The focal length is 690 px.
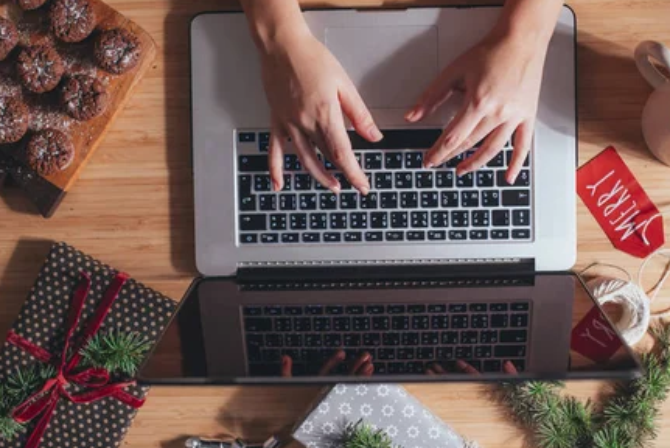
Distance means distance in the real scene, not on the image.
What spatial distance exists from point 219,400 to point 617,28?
2.39 ft

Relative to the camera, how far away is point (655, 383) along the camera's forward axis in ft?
2.86

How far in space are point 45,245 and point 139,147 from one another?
7.4 inches

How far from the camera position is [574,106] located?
87 centimetres

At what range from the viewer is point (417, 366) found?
71 centimetres

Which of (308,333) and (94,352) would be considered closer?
(308,333)

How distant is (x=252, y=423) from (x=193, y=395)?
89mm

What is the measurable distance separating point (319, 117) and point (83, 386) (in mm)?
478

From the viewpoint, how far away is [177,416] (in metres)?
0.95

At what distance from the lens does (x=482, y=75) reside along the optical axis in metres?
0.83

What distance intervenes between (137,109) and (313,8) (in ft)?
0.90

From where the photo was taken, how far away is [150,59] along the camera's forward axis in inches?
37.5

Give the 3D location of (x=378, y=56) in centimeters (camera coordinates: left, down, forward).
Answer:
(-6, -21, 89)

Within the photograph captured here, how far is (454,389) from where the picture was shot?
0.92 metres

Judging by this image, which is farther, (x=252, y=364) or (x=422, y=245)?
(x=422, y=245)

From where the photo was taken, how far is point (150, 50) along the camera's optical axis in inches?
37.2

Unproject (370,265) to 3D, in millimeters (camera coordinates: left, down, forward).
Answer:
(-46, 52, 878)

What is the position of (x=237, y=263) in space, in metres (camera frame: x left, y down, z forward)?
(0.12, 0.05, 0.89)

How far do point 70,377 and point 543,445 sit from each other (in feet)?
2.08

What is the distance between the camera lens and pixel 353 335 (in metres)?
0.75

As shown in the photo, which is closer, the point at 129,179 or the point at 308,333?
the point at 308,333
